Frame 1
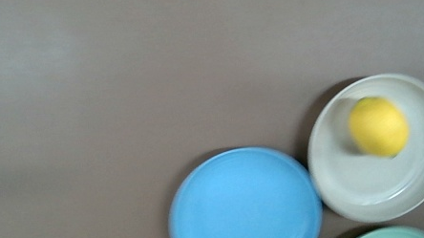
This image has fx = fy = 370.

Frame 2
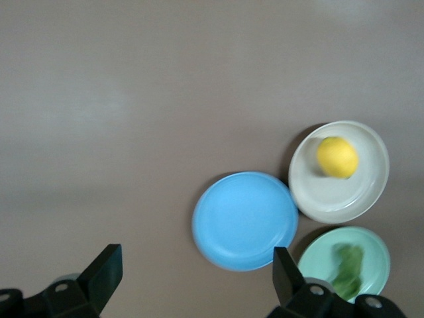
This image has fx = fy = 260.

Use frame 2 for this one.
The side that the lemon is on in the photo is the right.
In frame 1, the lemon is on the right.
